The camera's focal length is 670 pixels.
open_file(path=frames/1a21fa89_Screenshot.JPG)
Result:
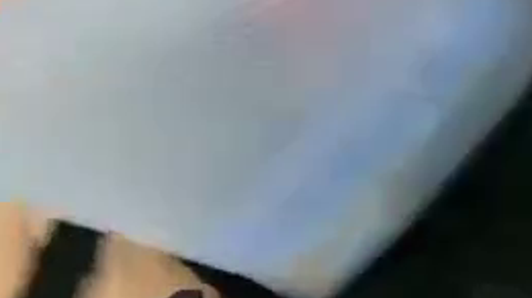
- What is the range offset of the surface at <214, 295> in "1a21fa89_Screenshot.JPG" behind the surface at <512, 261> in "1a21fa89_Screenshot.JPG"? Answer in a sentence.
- The depth gap between the surface at <512, 261> in "1a21fa89_Screenshot.JPG" and the farther surface at <214, 295> in "1a21fa89_Screenshot.JPG" is 7.1 cm.
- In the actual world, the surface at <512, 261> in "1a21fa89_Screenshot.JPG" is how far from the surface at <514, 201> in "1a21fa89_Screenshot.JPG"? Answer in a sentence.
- The surface at <512, 261> in "1a21fa89_Screenshot.JPG" and the surface at <514, 201> in "1a21fa89_Screenshot.JPG" sit about 2.4 cm from each other.
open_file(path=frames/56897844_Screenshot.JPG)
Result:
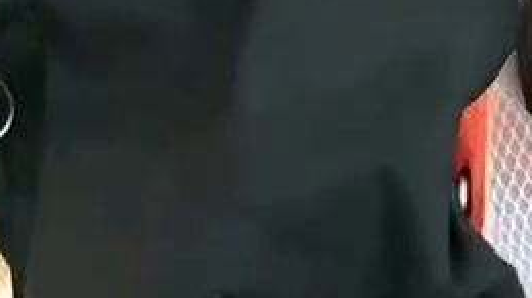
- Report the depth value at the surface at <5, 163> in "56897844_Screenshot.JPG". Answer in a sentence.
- The surface at <5, 163> in "56897844_Screenshot.JPG" appears at a camera distance of 25.9 cm.
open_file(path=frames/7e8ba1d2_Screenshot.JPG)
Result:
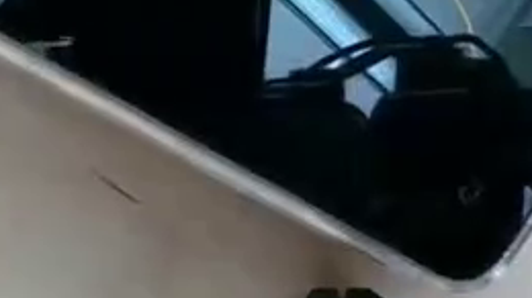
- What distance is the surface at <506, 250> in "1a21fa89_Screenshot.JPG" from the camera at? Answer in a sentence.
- From the lens, the surface at <506, 250> in "1a21fa89_Screenshot.JPG" is about 25.3 cm away.
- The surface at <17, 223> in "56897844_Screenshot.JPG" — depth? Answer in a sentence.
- The surface at <17, 223> in "56897844_Screenshot.JPG" has a depth from the camera of 25.2 cm.
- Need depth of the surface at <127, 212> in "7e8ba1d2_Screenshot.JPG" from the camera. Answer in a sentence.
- Looking through the camera, the surface at <127, 212> in "7e8ba1d2_Screenshot.JPG" is about 10.2 cm away.
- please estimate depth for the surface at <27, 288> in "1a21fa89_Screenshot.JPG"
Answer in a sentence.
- The depth of the surface at <27, 288> in "1a21fa89_Screenshot.JPG" is 33.6 cm.
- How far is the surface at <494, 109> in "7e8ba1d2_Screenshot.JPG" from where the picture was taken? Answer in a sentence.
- Seen from the camera, the surface at <494, 109> in "7e8ba1d2_Screenshot.JPG" lies at a depth of 10.5 cm.
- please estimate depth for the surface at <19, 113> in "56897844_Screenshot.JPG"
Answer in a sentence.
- The camera is separated from the surface at <19, 113> in "56897844_Screenshot.JPG" by 26.3 cm.
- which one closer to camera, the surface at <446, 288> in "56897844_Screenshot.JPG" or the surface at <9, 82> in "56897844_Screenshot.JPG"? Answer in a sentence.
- The surface at <446, 288> in "56897844_Screenshot.JPG" and the surface at <9, 82> in "56897844_Screenshot.JPG" differ in depth, and the closer of them is the surface at <446, 288> in "56897844_Screenshot.JPG".
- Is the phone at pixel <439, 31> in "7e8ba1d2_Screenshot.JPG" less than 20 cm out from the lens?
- yes
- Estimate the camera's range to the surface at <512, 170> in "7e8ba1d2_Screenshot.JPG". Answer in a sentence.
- Measured from the camera, the surface at <512, 170> in "7e8ba1d2_Screenshot.JPG" is 10.7 cm away.
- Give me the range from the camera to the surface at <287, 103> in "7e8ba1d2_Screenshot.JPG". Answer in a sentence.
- The surface at <287, 103> in "7e8ba1d2_Screenshot.JPG" sits 9.9 cm from the camera.
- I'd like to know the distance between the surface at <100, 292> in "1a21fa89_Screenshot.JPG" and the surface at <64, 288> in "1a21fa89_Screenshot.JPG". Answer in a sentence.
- distance from the surface at <100, 292> in "1a21fa89_Screenshot.JPG" to the surface at <64, 288> in "1a21fa89_Screenshot.JPG" is roughly 2.0 cm
